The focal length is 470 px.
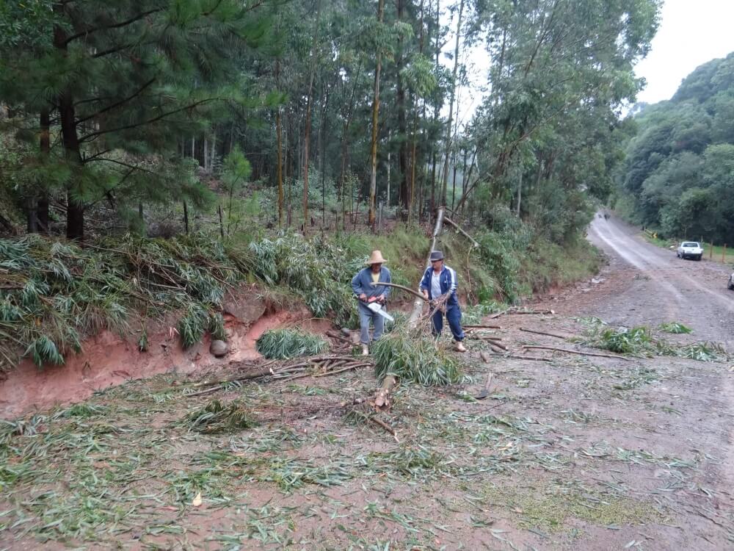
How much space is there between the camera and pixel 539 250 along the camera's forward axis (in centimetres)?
2027

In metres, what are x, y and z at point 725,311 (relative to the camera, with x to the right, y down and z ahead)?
(9.37, 0.93, 12.25)

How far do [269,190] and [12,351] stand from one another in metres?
11.9

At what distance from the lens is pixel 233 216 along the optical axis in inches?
341

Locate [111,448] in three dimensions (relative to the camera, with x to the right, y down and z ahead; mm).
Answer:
(-2090, 1412, 3828)

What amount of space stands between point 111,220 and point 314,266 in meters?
3.41

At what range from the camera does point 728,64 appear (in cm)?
4978

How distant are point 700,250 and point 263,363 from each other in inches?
1289

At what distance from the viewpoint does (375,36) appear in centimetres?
1078

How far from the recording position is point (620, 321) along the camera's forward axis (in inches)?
440

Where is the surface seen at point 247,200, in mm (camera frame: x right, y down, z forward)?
(-2349, -1481, 9227)

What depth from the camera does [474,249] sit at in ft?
51.0

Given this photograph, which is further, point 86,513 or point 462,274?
point 462,274

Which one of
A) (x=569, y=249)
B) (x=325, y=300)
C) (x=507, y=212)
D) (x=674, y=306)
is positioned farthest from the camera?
(x=569, y=249)

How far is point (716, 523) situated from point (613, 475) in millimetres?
644

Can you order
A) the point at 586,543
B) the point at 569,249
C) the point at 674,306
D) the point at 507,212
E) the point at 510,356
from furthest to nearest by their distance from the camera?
the point at 569,249, the point at 507,212, the point at 674,306, the point at 510,356, the point at 586,543

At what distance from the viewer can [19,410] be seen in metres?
4.76

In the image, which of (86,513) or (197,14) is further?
(197,14)

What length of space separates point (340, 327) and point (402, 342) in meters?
2.92

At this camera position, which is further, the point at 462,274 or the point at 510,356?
the point at 462,274

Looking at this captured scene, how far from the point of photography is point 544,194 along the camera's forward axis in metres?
23.0

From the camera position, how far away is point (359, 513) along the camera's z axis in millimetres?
2969

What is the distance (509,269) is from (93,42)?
516 inches
